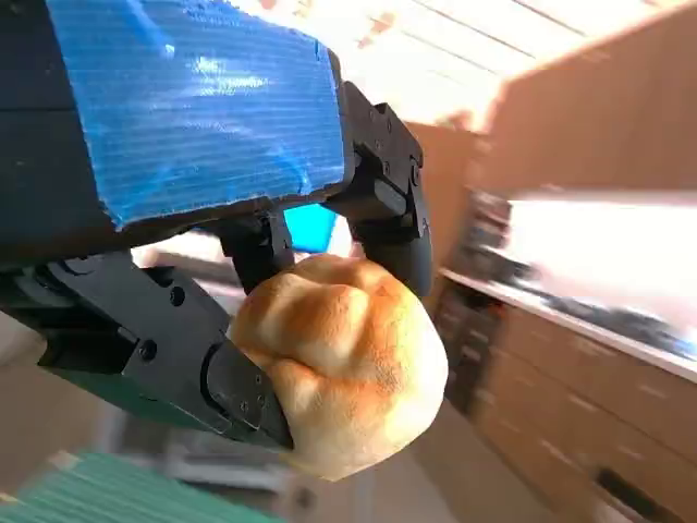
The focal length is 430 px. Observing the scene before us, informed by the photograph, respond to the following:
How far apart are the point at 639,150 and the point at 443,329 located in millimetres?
1751

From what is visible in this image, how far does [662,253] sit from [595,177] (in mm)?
511

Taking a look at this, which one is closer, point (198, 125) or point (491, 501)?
point (198, 125)

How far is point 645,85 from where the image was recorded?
7.030 ft

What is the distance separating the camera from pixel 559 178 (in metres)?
2.56

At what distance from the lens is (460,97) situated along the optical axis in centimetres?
357.5

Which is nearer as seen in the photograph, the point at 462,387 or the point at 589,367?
the point at 589,367

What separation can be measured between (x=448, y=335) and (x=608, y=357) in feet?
4.48

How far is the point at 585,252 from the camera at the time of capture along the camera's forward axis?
8.279 feet

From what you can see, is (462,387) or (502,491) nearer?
(502,491)

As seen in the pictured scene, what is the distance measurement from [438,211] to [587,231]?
1259 mm

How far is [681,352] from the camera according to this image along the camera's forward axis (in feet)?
5.96

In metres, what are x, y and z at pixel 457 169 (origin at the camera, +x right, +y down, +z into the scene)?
(0.929, -0.795, 3.580)

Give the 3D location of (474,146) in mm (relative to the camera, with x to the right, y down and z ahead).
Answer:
(1067, -988, 3578)

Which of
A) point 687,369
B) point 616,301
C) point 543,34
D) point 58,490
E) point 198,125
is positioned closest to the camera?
point 198,125

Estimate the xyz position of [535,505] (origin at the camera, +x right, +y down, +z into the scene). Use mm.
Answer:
(865, 1107, 1945)

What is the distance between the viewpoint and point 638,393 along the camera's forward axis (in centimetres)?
170.4

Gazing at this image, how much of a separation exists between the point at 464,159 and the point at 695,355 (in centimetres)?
225.9

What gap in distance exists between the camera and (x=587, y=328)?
80.36 inches

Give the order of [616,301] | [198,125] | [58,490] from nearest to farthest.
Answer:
[198,125] < [58,490] < [616,301]

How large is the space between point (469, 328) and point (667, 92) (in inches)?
67.56

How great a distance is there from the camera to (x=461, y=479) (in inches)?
77.61

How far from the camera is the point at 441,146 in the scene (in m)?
3.56
